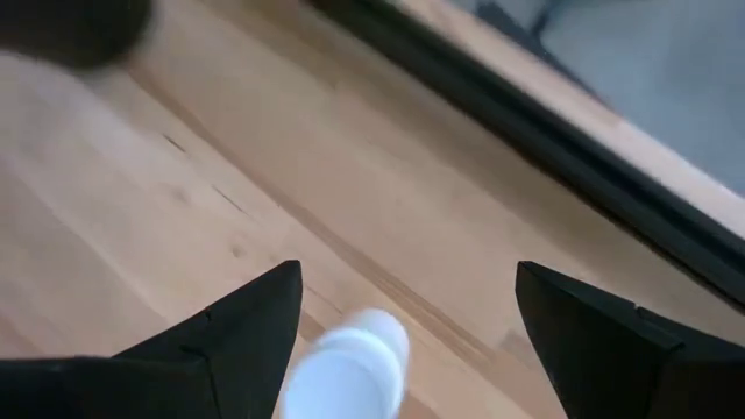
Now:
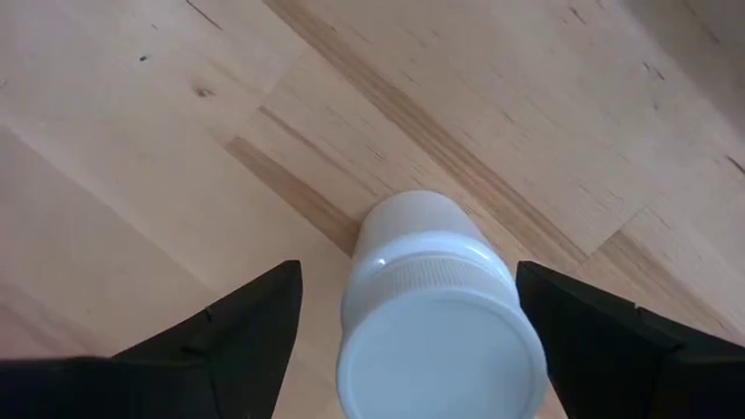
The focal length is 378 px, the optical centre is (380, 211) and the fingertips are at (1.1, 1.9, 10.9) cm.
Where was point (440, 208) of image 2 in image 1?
[374, 319]
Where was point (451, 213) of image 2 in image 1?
[380, 322]
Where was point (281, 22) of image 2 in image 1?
[283, 209]
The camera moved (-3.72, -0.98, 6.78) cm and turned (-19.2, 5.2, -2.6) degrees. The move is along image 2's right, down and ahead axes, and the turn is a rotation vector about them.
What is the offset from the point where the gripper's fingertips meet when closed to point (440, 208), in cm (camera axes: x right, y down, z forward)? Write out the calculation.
In image 1: (374, 319)
Lens distortion: small
With the camera's turn undone = (374, 319) rotated by (19.2, -5.2, 2.6) degrees = (338, 189)
Disparity in x = 338 − 440 = -102 px
Pixels from centre = 338 − 380 = -42 px
Depth = (focal length × move right − pixels from centre × move ahead) / disparity = (378 × (-3.72) − (-42) × 6.78) / (-102) = (-1406.16 − (-284.76)) / (-102) = -1121.4 / (-102) = 11.0 cm
Right of the camera = (x − centre x) × depth / focal length = (440 − 380) × 11.0 / 378 = 1.7 cm
Down from the camera = (y − centre y) × depth / focal length = (208 − 211) × 11.0 / 378 = -0.1 cm
Offset = (right, down, depth) − fingertips = (1.7, -0.1, 11.0) − (1.1, 1.9, 10.9) = (0.6, -2.0, 0.1) cm
Is that point where the fingertips would close? maybe
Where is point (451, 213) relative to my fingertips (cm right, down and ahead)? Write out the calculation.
In image 1: (380, 322)
Lens distortion: small
With the camera's turn undone = (380, 322) rotated by (19.2, -5.2, 2.6) degrees = (344, 192)
Disparity in x = 344 − 451 = -107 px
Pixels from centre = 344 − 380 = -36 px
Depth = (focal length × move right − pixels from centre × move ahead) / disparity = (378 × (-3.72) − (-36) × 6.78) / (-107) = (-1406.16 − (-244.08)) / (-107) = -1162.08 / (-107) = 10.9 cm
Right of the camera = (x − centre x) × depth / focal length = (451 − 380) × 10.9 / 378 = 2.0 cm
Down from the camera = (y − centre y) × depth / focal length = (213 − 211) × 10.9 / 378 = 0.1 cm
Offset = (right, down, depth) − fingertips = (2.0, 0.1, 10.9) − (1.1, 1.9, 10.9) = (0.9, -1.8, 0.0) cm
Is that point where the fingertips would close? maybe
